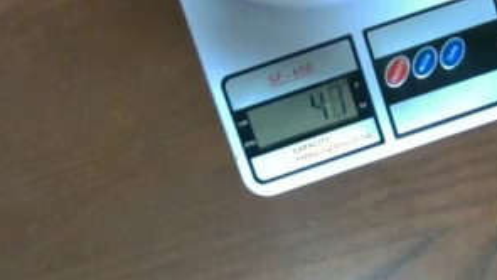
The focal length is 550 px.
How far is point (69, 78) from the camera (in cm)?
28.6
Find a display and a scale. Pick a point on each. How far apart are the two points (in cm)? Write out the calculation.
Display: at (314, 108), depth ≈ 26.9 cm
Scale: at (351, 78), depth ≈ 26.8 cm
Offset across the image ≈ 2.3 cm
Depth offset = 26.9 − 26.8 = 0.1 cm
Straight-line distance = √(offset across the image² + depth offset²) = √(2.3² + 0.1²) = 2.3 cm
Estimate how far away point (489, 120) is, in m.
0.275
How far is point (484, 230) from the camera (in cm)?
29.0
